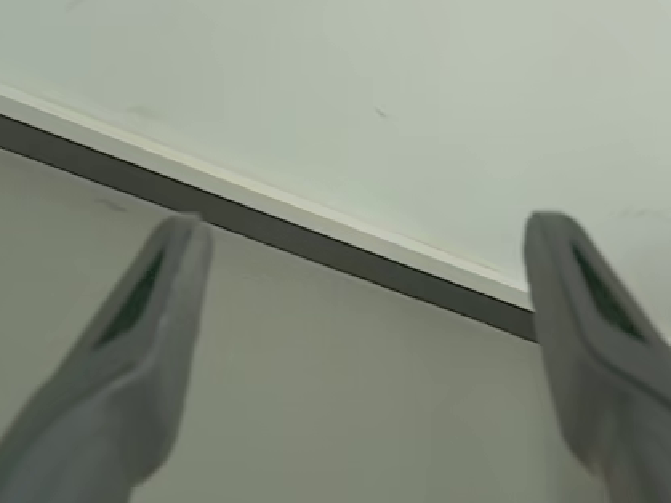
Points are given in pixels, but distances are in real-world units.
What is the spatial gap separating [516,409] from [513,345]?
8.5cm

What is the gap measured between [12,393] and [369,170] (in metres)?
0.369

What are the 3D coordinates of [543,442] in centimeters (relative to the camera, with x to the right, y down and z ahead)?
(21.1, 19.3, 80.9)

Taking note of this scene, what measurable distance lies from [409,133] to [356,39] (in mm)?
111

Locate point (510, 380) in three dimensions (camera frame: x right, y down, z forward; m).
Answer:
(0.187, 0.136, 0.848)

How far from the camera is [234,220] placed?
0.805 metres

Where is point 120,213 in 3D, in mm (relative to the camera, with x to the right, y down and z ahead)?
(-210, -38, 769)

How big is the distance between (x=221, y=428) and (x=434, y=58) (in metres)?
0.364

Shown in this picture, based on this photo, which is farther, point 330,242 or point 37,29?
point 330,242

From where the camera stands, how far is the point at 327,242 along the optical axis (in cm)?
82.2

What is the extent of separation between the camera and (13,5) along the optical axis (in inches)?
25.98

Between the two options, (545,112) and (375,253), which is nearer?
(545,112)

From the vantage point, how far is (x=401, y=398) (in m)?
0.771

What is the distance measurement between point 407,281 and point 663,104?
0.316m

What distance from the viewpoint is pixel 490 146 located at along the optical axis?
28.94 inches

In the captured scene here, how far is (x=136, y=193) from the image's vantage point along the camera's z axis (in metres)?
0.786

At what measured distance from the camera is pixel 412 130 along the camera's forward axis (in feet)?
2.386

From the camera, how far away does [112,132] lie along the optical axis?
739 mm

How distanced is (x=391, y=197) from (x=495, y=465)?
275 mm

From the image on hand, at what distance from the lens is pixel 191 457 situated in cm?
63.4
